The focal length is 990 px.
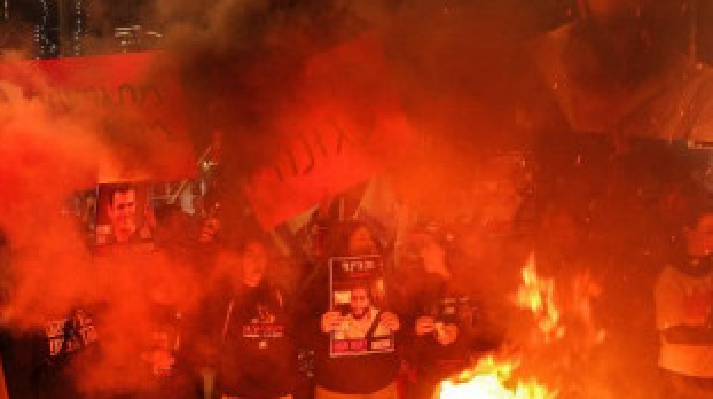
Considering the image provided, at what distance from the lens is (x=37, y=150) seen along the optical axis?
19.9 feet

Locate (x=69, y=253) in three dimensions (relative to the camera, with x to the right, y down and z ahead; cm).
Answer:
(-180, 34, 616)

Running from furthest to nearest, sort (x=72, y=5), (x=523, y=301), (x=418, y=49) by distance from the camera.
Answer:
(x=72, y=5)
(x=523, y=301)
(x=418, y=49)

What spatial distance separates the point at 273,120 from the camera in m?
5.86

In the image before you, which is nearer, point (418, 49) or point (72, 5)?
point (418, 49)

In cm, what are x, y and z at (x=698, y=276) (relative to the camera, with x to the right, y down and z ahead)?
(217, 49, 640)

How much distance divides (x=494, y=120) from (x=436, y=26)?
838mm

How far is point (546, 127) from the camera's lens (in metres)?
6.20

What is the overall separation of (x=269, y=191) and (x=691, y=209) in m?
2.84

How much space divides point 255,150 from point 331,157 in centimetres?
46

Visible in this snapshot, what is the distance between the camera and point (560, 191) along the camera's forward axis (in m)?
6.77

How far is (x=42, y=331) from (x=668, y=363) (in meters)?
3.93

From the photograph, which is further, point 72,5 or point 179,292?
point 72,5

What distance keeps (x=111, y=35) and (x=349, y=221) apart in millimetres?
2055

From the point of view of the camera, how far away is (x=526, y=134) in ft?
20.5

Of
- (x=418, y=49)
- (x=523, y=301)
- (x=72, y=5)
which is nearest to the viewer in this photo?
(x=418, y=49)

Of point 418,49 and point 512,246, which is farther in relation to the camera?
point 512,246

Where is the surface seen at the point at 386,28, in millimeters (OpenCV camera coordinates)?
(159, -924, 5469)

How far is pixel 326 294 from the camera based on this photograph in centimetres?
639

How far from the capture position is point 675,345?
252 inches

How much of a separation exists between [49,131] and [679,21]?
13.6 feet

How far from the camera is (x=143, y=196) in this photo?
6460 mm

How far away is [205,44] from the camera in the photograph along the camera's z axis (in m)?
6.13
